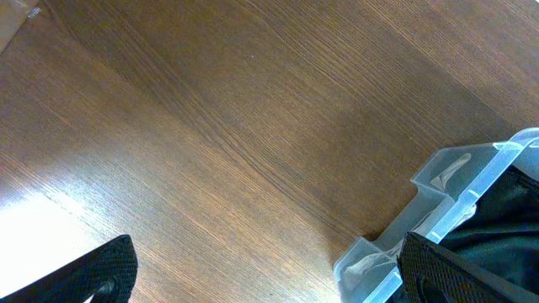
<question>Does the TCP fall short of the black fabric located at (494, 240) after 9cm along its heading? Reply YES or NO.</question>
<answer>YES</answer>
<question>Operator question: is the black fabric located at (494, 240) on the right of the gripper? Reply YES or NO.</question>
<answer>YES</answer>
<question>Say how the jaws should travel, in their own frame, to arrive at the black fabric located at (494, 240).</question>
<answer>30.5cm right / 19.7cm down / 20.7cm forward</answer>
